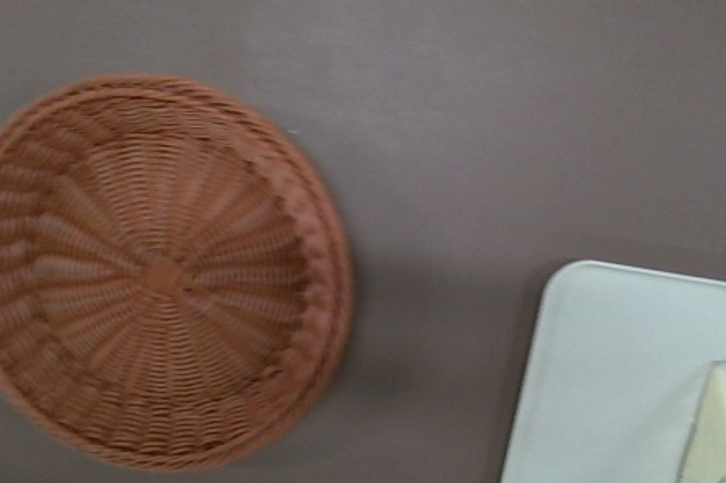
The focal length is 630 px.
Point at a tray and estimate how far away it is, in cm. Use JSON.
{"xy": [627, 345], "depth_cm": 51.5}
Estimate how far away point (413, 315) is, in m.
0.515
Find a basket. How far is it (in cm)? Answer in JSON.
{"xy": [152, 252], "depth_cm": 49.2}
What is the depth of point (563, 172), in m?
0.488
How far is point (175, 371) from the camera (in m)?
0.516
